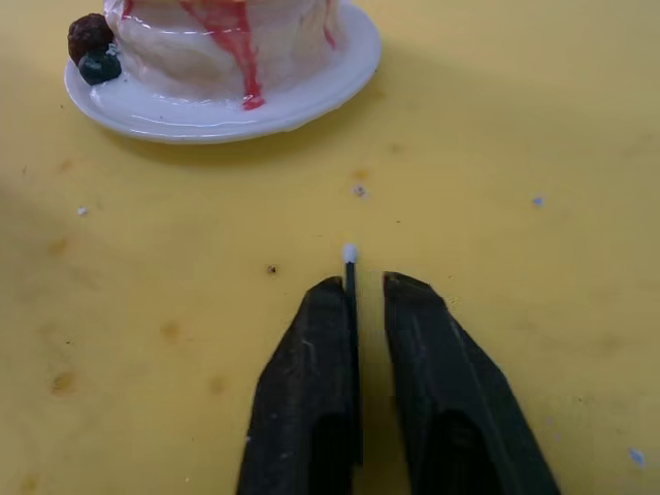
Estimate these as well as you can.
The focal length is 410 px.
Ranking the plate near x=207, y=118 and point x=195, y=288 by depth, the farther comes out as the plate near x=207, y=118.
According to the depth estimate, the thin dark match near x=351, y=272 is 10.4 centimeters from the camera.
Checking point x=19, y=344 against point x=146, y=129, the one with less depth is point x=19, y=344.
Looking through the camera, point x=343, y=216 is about 11.7 centimeters away.
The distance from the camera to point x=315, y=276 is 10.4 centimeters.
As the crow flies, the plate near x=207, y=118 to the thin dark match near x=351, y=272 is 6.8 centimeters.
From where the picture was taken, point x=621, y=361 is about 8.9 centimeters away.
